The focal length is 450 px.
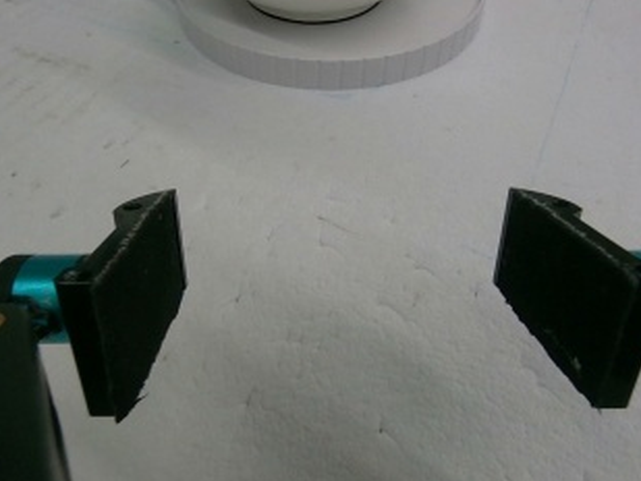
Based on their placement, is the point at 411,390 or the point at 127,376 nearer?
the point at 127,376

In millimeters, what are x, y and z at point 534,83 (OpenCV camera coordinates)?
(100, -73, 214)

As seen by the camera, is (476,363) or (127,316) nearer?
(127,316)

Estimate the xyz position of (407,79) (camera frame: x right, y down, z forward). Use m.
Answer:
(0.041, -0.076, 0.213)

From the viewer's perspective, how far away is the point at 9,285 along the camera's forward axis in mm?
77

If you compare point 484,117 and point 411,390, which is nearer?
point 411,390

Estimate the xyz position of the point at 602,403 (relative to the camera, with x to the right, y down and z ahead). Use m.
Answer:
(0.050, 0.029, 0.081)

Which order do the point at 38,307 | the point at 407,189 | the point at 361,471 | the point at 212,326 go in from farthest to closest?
the point at 407,189, the point at 212,326, the point at 361,471, the point at 38,307

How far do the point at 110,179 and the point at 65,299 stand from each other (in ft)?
0.390

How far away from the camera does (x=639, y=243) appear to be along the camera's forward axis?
160 mm

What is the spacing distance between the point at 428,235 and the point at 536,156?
0.208ft

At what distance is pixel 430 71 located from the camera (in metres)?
0.218

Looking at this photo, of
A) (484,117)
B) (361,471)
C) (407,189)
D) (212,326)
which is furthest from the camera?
(484,117)

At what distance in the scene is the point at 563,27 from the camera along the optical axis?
0.795 ft

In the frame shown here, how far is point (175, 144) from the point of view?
7.36 inches

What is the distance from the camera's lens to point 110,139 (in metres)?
0.188

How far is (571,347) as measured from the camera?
88 millimetres

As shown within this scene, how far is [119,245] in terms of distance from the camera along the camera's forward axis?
0.265ft

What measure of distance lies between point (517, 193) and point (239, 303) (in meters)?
0.087

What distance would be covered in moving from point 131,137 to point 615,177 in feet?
0.645

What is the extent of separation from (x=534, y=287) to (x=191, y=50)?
0.200 metres

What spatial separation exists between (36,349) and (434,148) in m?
0.162

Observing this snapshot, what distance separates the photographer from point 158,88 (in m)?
0.208
